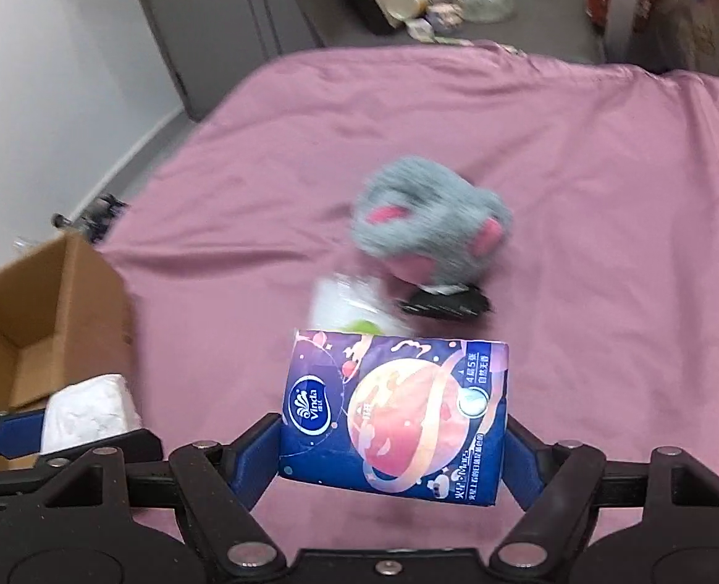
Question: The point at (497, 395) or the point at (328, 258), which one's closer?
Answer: the point at (497, 395)

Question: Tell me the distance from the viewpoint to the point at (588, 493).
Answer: 6.9 cm

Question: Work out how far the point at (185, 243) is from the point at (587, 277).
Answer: 33.7 cm

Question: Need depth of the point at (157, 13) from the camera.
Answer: 126.2 cm

